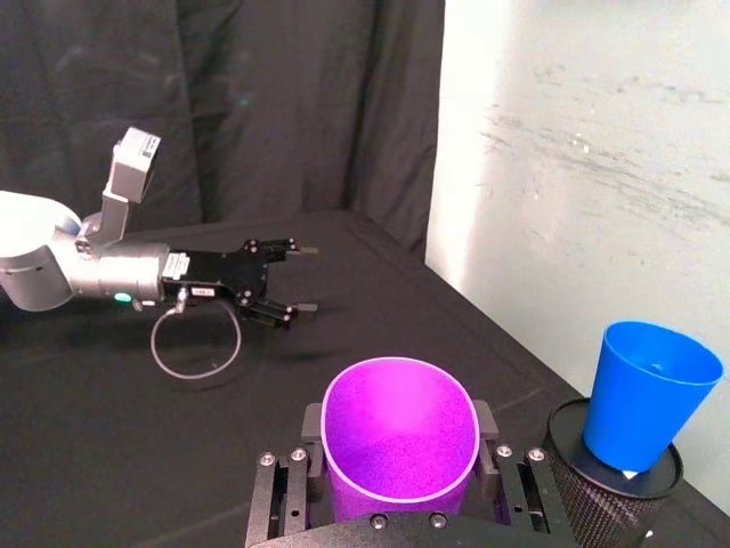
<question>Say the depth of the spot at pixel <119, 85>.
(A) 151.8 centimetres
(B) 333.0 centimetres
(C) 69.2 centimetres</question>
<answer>(C) 69.2 centimetres</answer>
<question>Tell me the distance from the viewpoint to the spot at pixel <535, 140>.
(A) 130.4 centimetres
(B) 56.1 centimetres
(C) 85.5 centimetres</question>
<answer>(C) 85.5 centimetres</answer>
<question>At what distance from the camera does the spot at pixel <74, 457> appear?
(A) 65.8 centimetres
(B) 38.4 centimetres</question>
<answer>(B) 38.4 centimetres</answer>
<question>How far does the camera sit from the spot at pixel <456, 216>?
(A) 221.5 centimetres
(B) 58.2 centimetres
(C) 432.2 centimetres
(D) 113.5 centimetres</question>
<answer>(D) 113.5 centimetres</answer>
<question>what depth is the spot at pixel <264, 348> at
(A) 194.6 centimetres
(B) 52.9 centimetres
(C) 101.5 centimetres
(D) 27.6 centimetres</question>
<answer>(B) 52.9 centimetres</answer>
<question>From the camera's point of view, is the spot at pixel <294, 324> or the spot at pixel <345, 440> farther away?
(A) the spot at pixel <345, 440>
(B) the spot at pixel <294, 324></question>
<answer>(B) the spot at pixel <294, 324></answer>
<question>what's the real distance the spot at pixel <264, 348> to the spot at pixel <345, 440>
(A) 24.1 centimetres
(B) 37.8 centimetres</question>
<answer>(B) 37.8 centimetres</answer>
